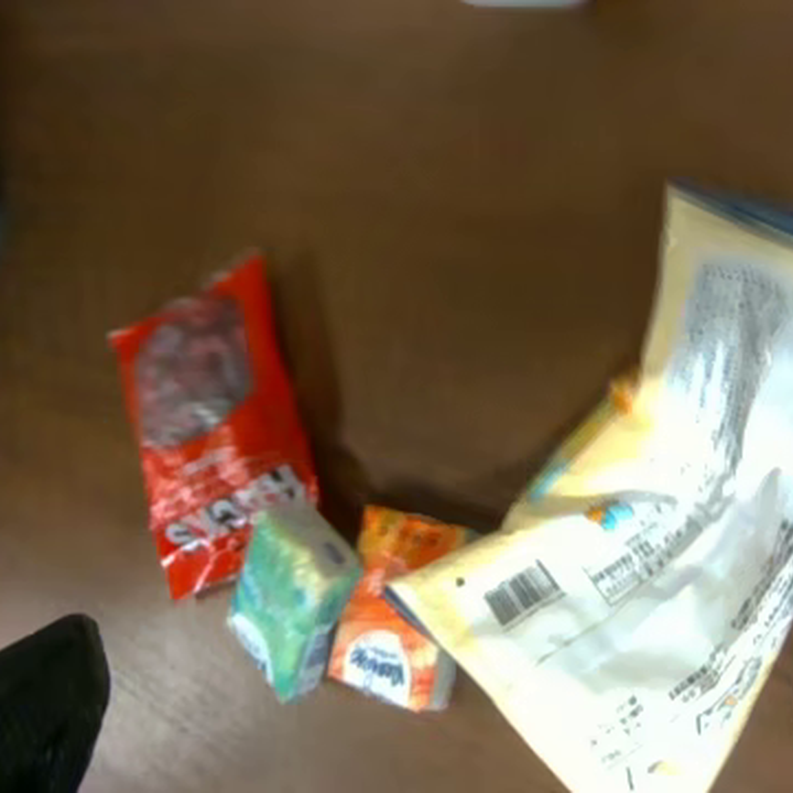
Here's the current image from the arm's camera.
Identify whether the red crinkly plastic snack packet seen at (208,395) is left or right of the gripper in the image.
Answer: Left
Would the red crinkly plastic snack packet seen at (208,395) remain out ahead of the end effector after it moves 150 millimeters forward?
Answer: Yes
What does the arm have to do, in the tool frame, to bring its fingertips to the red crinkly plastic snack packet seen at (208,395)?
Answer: 127 millimeters to the left, 84 millimeters down, 265 millimeters forward
